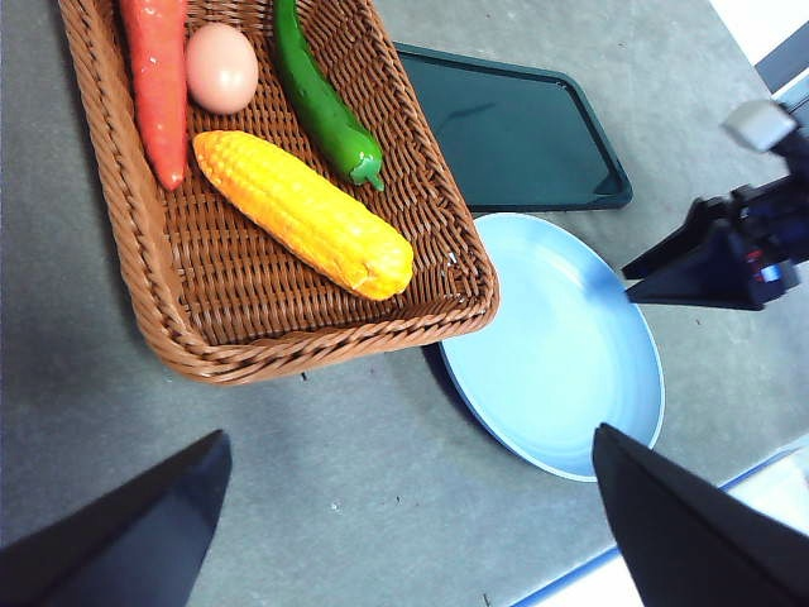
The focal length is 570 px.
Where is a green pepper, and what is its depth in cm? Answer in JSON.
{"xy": [322, 108], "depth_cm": 37.5}
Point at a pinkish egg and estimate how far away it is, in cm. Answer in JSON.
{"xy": [221, 68], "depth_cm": 33.4}
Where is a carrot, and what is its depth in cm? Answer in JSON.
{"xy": [159, 76], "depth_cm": 31.5}
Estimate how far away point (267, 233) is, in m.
0.34
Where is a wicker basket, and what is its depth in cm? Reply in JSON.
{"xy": [190, 340], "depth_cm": 23.5}
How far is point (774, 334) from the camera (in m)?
0.61
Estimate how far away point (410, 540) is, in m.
0.32
